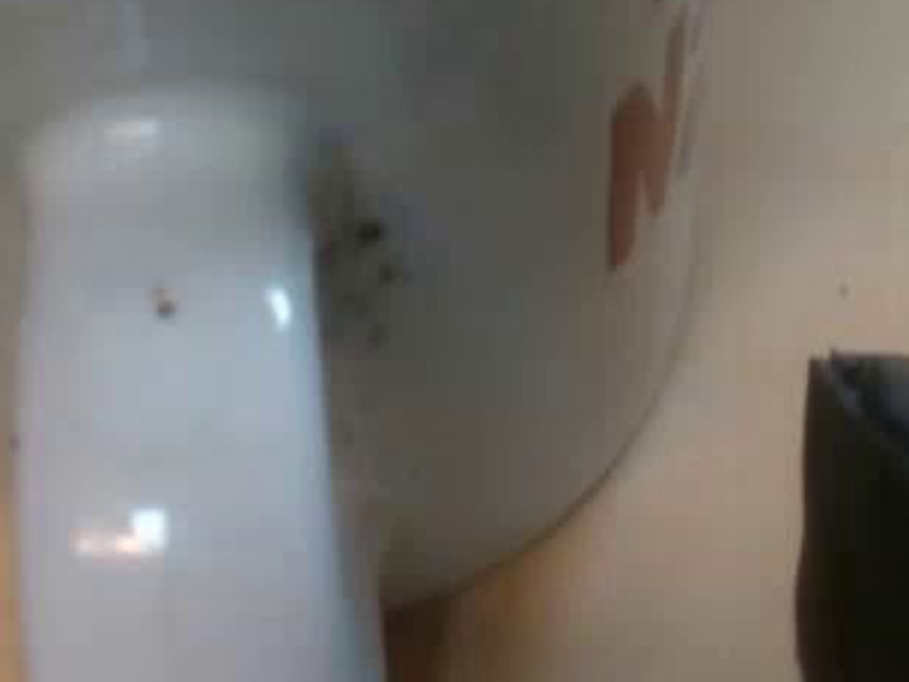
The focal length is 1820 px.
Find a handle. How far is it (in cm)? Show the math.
Position in the image: (195, 567)
Endpoints: (20, 458), (327, 437)
Span in the image = √((327 - 20)² + (458 - 437)²) = 308 px
True span ≈ 1.6 cm
Distance = focal length · true span / span in the image = 1820 · 1.6 / 308 = 9.5 cm
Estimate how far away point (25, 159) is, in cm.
10.9
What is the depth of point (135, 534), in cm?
9.1
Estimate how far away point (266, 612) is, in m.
0.093
